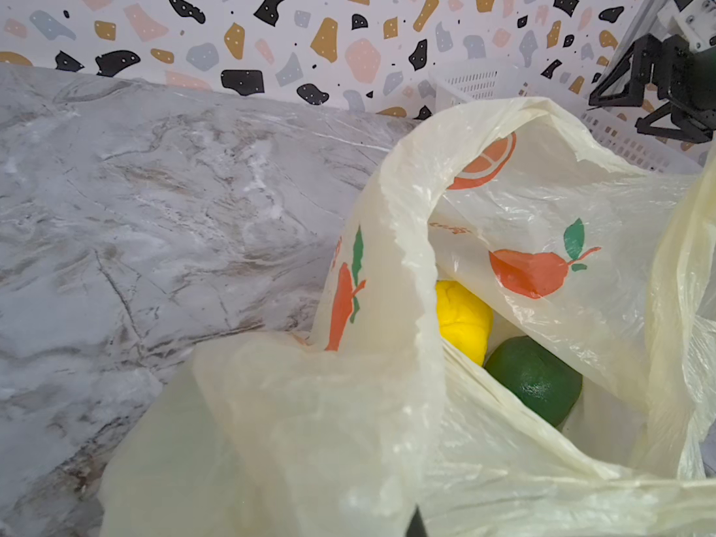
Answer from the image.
How far from the camera would you say the surface at (x=514, y=4) is? Answer: 67.4 cm
Need depth of the surface at (x=328, y=175) from the camera. Answer: 51.8 cm
Depth order question: does the surface at (x=98, y=324) come after the surface at (x=694, y=57) going away from the camera? Return a boolean. Answer: False
